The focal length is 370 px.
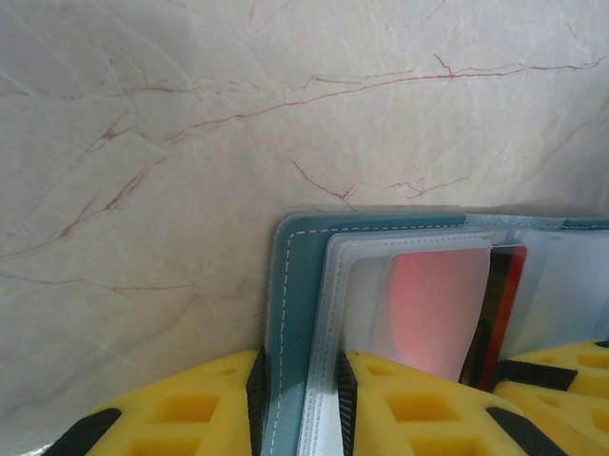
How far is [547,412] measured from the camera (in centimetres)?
9.7

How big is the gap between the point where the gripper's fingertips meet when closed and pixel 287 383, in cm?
0.5

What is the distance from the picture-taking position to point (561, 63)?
0.345 feet

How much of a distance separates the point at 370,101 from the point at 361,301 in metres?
0.048

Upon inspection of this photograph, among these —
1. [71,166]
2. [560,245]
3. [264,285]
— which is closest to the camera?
[71,166]

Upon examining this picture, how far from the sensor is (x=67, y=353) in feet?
0.232

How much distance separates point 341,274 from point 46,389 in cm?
6.4

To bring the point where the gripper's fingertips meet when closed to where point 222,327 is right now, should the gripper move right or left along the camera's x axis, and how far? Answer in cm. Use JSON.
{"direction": "left", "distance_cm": 1.8}

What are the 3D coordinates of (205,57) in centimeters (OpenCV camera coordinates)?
(-1.6, -3.0, 6.4)

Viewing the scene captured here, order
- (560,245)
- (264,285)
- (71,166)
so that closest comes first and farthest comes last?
(71,166)
(264,285)
(560,245)

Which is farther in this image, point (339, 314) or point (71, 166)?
point (339, 314)

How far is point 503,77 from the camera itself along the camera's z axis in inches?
3.83

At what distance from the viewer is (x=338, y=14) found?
0.235 ft

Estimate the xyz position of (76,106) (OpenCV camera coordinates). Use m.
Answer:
(-0.035, -0.019, 0.058)

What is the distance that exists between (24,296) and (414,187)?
3.42 inches

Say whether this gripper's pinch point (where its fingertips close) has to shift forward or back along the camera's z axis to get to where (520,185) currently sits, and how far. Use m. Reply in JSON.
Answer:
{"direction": "forward", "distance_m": 0.024}

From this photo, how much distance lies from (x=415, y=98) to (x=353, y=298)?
0.165ft

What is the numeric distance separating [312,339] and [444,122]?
0.063m

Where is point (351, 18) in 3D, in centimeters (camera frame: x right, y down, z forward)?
(1.0, -4.2, 7.3)

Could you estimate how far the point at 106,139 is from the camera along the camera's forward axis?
0.202 ft

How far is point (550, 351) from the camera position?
12.6 centimetres

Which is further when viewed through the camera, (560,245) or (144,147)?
(560,245)

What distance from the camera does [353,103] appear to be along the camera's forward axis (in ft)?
0.262

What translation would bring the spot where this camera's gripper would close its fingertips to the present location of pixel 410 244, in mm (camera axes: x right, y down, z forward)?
(28, -31, 3)

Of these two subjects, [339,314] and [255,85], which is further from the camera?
[339,314]

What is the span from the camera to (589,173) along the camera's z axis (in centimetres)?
13.2

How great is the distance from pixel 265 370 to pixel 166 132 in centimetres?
5.9
